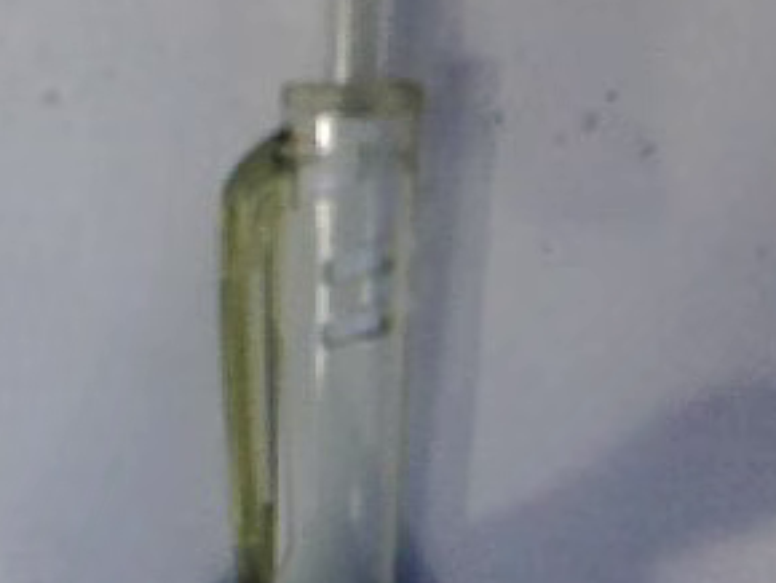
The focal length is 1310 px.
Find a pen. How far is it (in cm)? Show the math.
Position in the image: (319, 199)
Edges: (234, 477), (400, 485)
Size in the image = √((400 - 234)² + (485 - 477)²) = 166 px
True size ≈ 1.4 cm
Depth = focal length · true size / size in the image = 1310 · 1.4 / 166 = 11.0 cm
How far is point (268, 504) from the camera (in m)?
0.111
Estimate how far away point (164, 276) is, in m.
0.114
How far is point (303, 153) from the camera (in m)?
0.103
